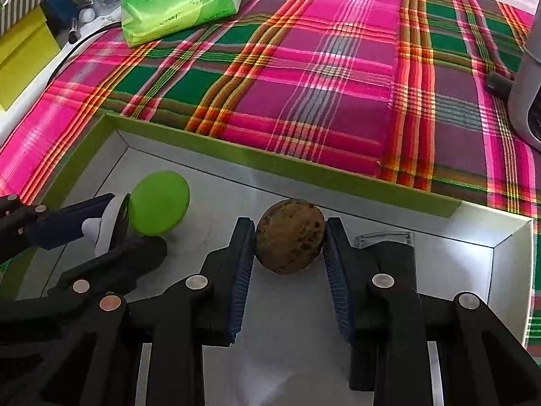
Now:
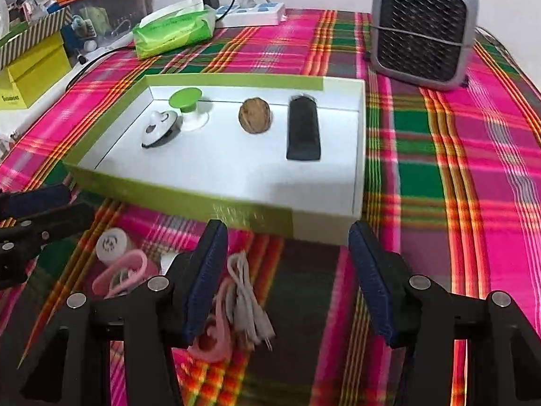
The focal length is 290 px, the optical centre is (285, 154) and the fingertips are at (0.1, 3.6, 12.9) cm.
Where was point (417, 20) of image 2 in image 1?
out of view
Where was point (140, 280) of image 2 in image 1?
out of view
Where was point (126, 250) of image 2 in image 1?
out of view
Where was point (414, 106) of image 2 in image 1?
out of view
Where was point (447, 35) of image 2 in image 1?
out of view
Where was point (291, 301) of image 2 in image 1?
out of view
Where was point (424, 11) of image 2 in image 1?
out of view
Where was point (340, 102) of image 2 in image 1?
[471, 235]
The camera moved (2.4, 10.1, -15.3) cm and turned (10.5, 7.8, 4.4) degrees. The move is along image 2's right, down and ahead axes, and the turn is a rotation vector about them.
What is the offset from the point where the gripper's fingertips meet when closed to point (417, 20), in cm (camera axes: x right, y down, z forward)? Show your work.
In image 1: out of view, so can't triangulate
Depth: about 25.5 cm
Right of the camera: about 13.7 cm
Down from the camera: about -13.8 cm
Offset = (right, down, depth) - fingertips = (13.7, -13.8, 25.5) - (0.1, 3.6, 12.9) = (13.6, -17.4, 12.6) cm
Between the fingers? no
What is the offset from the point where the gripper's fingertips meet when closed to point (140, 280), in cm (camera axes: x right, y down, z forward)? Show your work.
In image 1: out of view, so can't triangulate
Depth: about 14.7 cm
Right of the camera: about -8.8 cm
Down from the camera: about 7.6 cm
Offset = (right, down, depth) - fingertips = (-8.8, 7.6, 14.7) - (0.1, 3.6, 12.9) = (-8.9, 4.0, 1.8) cm
Between the fingers? no
